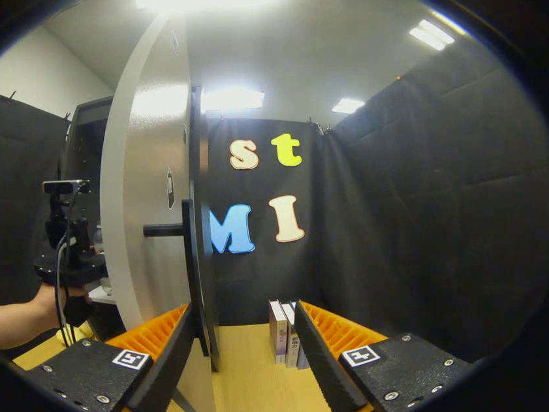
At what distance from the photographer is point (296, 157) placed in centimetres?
126.8

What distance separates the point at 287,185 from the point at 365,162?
0.482 metres

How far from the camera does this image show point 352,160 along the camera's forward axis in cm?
117.2

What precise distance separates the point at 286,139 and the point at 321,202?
49.6cm

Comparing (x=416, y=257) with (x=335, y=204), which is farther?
(x=335, y=204)

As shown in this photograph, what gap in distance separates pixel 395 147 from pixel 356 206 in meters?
0.421

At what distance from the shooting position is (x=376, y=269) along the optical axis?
0.874 metres

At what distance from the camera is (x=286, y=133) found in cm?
129.1

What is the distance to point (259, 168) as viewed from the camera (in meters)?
1.169

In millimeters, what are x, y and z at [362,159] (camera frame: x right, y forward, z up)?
(518, 1112, 302)

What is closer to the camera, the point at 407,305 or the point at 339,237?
the point at 407,305

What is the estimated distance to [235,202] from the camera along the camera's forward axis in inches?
42.87

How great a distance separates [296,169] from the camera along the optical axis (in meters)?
1.236

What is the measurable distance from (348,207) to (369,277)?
1.443 feet

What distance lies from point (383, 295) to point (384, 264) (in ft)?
0.553

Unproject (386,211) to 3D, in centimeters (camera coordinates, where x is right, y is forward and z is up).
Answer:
(55.4, 92.0, -2.8)

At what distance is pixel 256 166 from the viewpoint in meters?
1.170

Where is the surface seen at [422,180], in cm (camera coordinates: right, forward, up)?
(67.5, 76.8, 13.3)

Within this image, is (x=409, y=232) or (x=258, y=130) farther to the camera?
(x=258, y=130)

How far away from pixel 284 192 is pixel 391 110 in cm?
84.3

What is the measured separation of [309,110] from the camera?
5.392 ft
